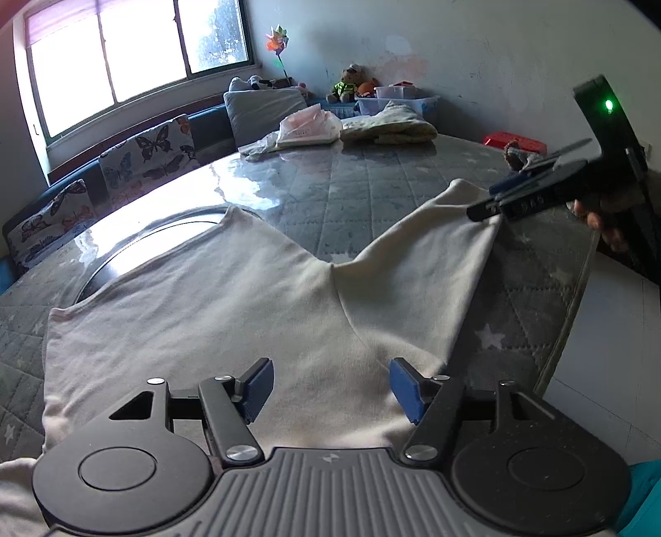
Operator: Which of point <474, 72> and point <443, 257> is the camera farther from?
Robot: Point <474, 72>.
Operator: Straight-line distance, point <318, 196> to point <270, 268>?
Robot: 15.5 cm.
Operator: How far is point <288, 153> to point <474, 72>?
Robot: 141.7 cm.
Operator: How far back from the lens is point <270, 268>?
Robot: 25.8 cm.
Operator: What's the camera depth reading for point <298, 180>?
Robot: 42.3 cm.
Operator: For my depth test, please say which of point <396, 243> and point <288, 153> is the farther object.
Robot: Point <288, 153>.
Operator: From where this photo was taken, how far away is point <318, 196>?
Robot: 37.2 cm.
